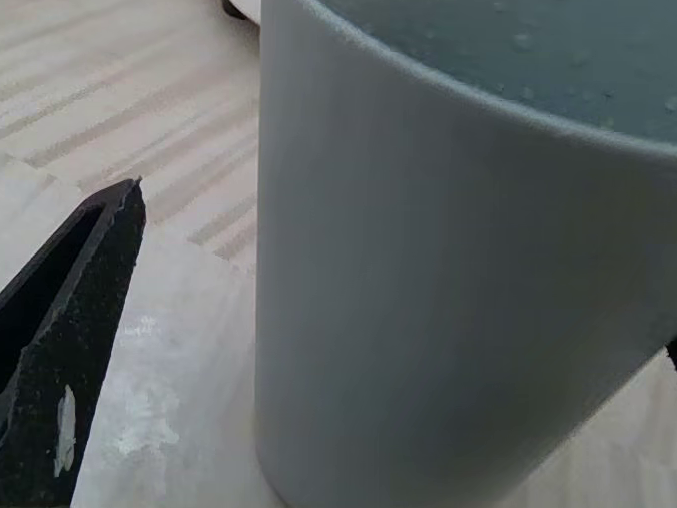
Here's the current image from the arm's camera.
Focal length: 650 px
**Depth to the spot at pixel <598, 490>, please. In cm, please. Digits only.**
16.8

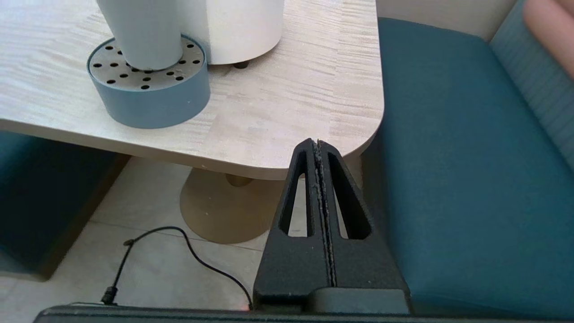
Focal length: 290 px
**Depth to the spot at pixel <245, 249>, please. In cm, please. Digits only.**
98.3

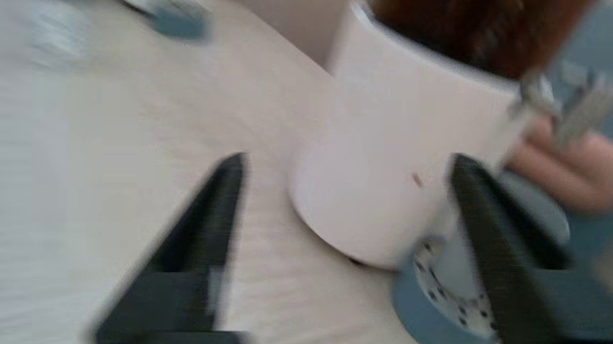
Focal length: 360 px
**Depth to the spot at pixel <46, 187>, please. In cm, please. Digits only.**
38.5

